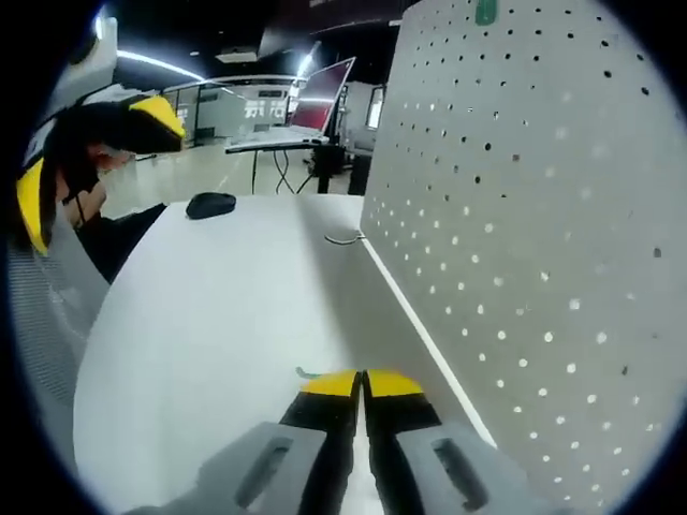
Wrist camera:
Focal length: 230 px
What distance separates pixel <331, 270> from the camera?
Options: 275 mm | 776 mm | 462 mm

275 mm

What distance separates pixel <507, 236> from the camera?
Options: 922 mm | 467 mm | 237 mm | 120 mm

120 mm

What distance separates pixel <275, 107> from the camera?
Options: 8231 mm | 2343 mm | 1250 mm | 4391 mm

4391 mm

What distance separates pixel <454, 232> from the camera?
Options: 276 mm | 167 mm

167 mm

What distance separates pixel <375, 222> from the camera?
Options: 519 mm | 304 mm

304 mm

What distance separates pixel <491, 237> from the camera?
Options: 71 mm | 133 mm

133 mm

